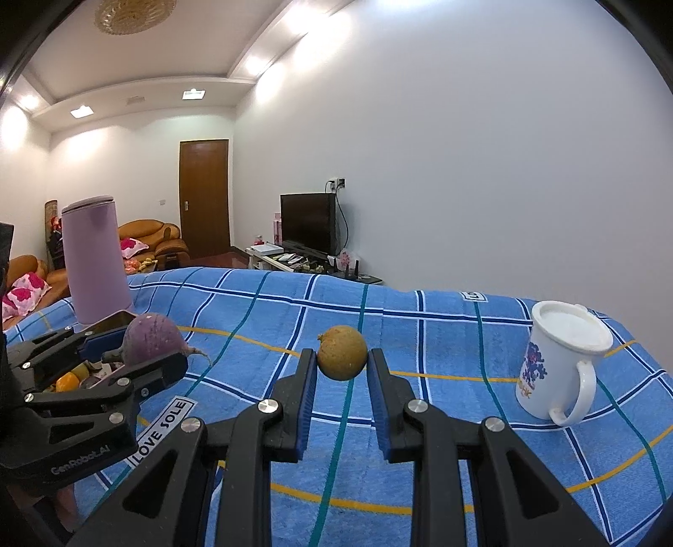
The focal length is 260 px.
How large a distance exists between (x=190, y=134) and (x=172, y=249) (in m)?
2.125

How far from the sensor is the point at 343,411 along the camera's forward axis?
215mm

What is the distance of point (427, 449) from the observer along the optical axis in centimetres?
5.7

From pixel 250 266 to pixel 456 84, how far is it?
8.103 ft

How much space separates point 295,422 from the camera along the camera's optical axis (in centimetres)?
7.3

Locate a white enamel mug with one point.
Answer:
(559, 361)

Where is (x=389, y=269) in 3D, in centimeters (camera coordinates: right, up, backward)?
(30.6, 12.3, -157.1)

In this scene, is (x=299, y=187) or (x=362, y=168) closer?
(x=362, y=168)

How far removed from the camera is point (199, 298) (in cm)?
36.0

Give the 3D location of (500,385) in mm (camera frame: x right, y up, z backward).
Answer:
(178, -106, -232)

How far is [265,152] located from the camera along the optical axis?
2.676 metres

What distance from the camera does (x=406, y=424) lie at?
0.073 m

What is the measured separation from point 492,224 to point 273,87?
289.3 centimetres

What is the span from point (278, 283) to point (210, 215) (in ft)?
14.012

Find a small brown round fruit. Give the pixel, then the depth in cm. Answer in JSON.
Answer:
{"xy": [342, 352], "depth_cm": 11.3}

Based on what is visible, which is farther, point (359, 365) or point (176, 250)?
point (176, 250)

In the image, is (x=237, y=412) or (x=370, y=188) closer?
(x=237, y=412)

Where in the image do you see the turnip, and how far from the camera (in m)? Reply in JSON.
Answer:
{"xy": [151, 341], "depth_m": 0.121}

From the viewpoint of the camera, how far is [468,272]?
3.797 ft

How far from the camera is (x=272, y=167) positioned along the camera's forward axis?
257.2cm
